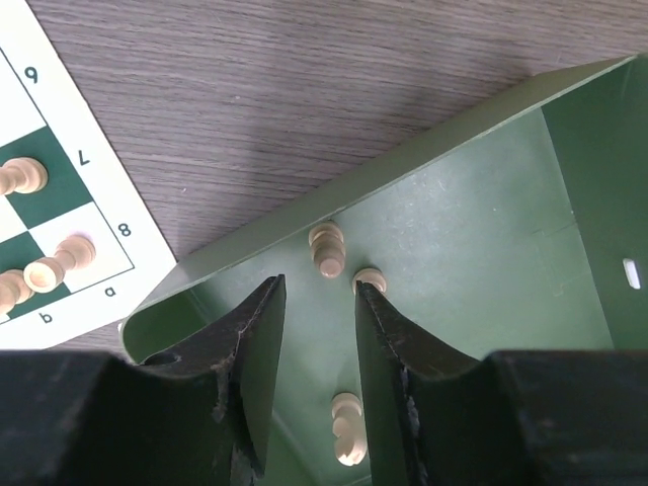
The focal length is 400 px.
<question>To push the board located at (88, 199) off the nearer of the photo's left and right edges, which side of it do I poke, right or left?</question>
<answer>Right</answer>
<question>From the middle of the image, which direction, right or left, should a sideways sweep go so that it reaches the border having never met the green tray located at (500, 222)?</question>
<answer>Left</answer>
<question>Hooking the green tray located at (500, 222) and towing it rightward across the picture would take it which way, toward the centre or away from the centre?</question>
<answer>Away from the centre</answer>
